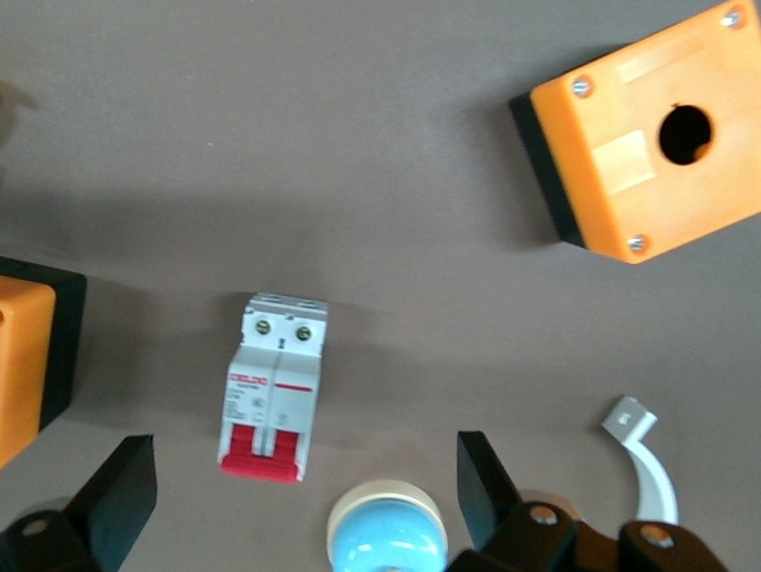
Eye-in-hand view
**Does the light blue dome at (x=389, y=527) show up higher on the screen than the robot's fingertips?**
no

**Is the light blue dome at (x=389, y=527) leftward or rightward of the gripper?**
right

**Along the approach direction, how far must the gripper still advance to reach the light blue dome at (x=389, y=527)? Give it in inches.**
approximately 3.2 in

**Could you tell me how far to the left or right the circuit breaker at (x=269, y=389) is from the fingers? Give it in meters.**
0.017 m to the left

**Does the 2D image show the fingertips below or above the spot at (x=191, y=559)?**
above

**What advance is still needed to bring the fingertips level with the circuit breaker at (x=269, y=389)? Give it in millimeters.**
approximately 41 mm

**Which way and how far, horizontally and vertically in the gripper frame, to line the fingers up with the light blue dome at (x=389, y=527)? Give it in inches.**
1.4 in to the right; 3.4 in down

